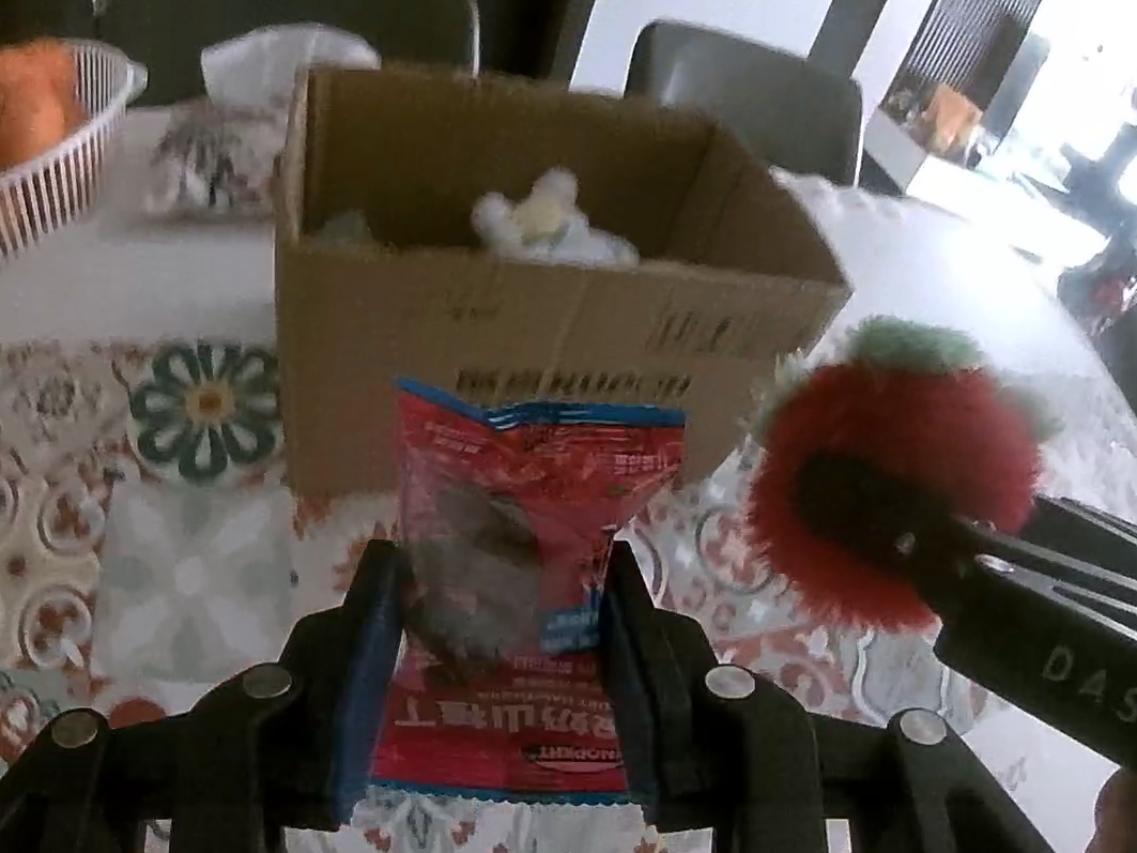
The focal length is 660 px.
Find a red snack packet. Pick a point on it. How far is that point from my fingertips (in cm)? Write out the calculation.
Where the fingertips would meet: at (494, 565), depth ≈ 13.1 cm
Red snack packet: at (518, 499), depth ≈ 11.0 cm
Ahead = object depth - fingertip depth = 11.0 - 13.1 = -2.1 cm
Right of the fingertips ≈ 0.4 cm
Down from the fingertips ≈ -1.7 cm
Distance = √(ahead² + right² + down²) = √((-2.1)² + 0.4² + (-1.7)²) = 2.7 cm
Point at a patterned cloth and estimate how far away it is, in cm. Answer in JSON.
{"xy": [90, 528], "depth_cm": 26.8}
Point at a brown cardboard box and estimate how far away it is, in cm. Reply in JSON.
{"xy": [738, 282], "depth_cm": 23.0}
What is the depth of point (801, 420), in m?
0.140
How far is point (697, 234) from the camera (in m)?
0.368
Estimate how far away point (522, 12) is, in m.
1.452
